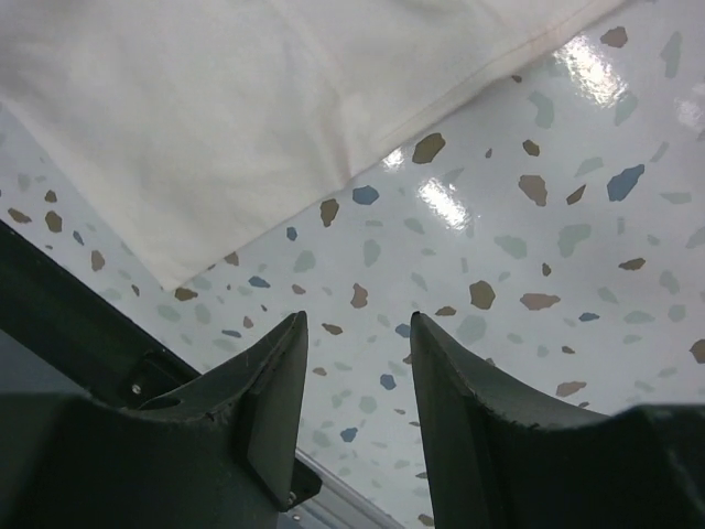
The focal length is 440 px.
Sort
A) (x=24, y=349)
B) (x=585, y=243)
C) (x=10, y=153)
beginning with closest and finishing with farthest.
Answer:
(x=585, y=243), (x=10, y=153), (x=24, y=349)

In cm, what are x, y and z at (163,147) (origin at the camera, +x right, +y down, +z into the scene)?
(-12.5, -7.8, 27.2)

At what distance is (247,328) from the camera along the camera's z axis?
33.2cm

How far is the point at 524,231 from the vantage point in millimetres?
248

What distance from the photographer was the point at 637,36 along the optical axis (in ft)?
0.632

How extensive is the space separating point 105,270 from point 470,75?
0.975 ft

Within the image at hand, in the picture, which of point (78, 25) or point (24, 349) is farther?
point (24, 349)

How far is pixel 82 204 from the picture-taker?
30.8cm

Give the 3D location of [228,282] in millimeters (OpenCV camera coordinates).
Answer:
(-96, 8, 314)

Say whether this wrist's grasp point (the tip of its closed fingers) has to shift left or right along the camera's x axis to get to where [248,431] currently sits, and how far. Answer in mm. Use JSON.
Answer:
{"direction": "left", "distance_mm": 18}

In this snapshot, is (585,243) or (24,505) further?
(585,243)

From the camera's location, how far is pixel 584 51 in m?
0.199

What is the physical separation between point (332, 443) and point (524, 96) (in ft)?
1.005

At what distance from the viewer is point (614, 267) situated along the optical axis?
9.70 inches

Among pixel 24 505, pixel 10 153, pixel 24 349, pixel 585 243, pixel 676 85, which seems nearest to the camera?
pixel 24 505

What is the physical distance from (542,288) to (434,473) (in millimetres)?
186

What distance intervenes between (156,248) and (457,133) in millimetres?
223

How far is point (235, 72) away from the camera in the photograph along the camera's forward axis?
0.786ft

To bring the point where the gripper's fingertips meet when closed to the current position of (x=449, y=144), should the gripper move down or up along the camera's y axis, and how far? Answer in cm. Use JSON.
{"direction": "up", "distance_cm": 8.6}

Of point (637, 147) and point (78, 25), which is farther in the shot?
point (78, 25)

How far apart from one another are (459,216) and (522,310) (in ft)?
0.245

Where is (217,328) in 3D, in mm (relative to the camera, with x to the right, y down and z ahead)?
(-113, 45, 339)

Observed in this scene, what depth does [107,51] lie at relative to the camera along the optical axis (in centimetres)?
24.9

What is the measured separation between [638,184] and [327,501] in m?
0.373

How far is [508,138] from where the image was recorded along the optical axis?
22.5 centimetres

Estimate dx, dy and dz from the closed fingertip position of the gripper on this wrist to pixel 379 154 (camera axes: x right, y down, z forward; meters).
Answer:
(0.012, -0.084, 0.095)

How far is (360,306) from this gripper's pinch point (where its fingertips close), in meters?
0.150
